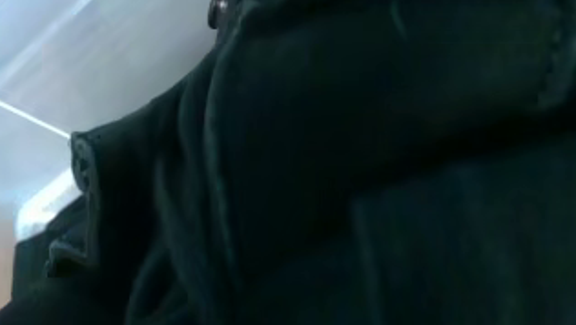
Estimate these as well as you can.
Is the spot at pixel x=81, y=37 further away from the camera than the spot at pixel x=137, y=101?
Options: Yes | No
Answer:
No
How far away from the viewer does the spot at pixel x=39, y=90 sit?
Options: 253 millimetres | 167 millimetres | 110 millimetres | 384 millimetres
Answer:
253 millimetres
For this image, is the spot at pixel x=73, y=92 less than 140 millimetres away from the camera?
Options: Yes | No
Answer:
No
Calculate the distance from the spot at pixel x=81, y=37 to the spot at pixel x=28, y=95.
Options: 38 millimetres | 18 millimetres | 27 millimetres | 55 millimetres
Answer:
38 millimetres
